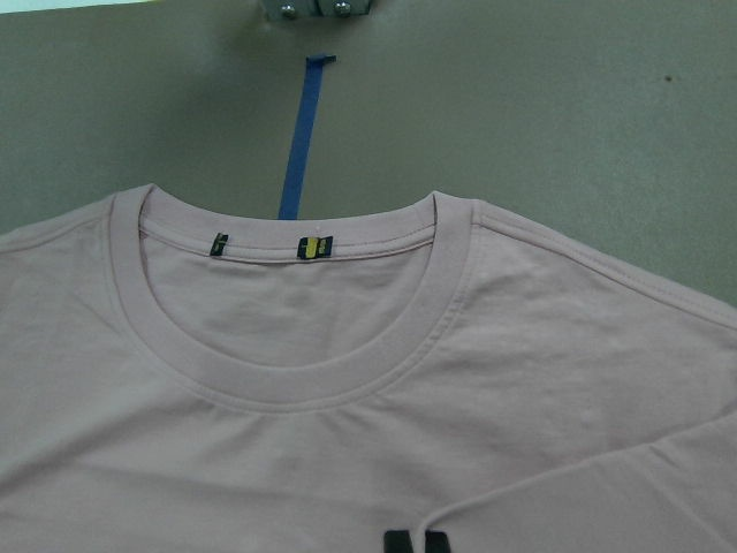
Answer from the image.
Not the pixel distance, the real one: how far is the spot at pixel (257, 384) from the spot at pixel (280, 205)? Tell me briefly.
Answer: Approximately 0.092 m.
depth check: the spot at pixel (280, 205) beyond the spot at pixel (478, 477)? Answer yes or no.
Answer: Yes.
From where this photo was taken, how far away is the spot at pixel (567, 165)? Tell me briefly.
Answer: Somewhere near 0.257 m.
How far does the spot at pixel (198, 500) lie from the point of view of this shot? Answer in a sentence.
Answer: Its depth is about 0.224 m.
